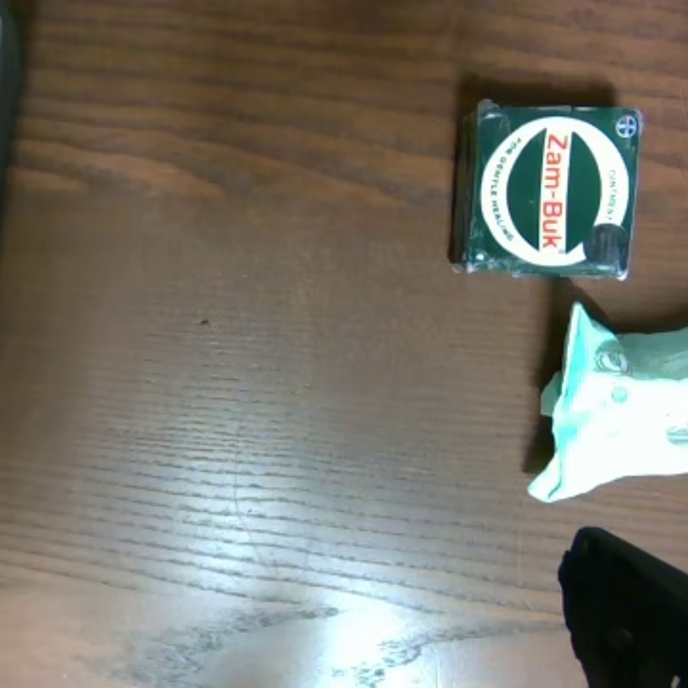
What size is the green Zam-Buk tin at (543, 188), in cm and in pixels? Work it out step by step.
Actual size ≈ 6.6 cm
Edges: (456, 184), (636, 194)
Size in pixels = √((636 - 456)² + (194 - 184)²) = 180 px
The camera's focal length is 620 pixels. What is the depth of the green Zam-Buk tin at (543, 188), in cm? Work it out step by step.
Distance from the camera = focal length × actual size / size in pixels = 620 × 6.6 / 180 = 22.7 cm
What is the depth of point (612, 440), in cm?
23.4
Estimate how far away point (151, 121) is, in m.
0.264
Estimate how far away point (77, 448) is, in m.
0.280
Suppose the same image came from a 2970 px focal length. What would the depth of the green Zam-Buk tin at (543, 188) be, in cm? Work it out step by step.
Distance from the camera = focal length × actual size / size in pixels = 2970 × 6.6 / 180 = 108.9 cm
